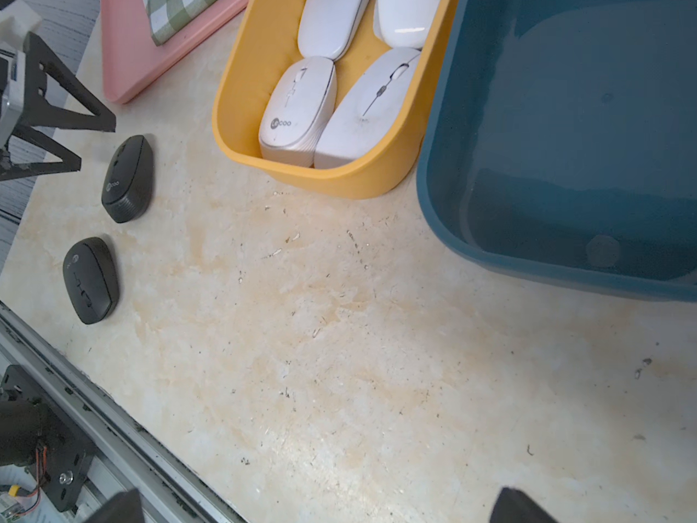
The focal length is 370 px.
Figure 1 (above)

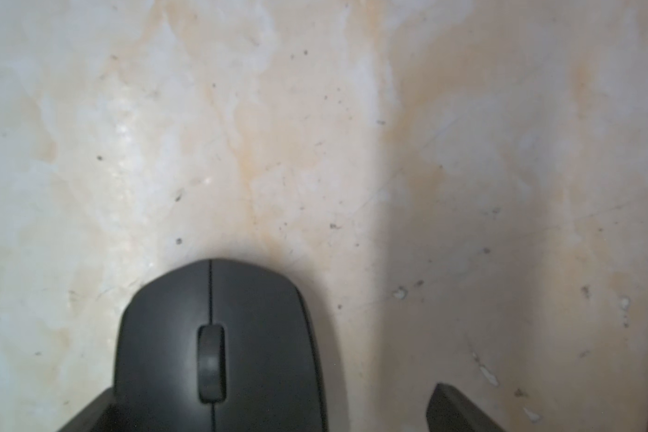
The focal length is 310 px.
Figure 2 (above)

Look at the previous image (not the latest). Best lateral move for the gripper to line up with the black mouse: left.
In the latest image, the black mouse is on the left.
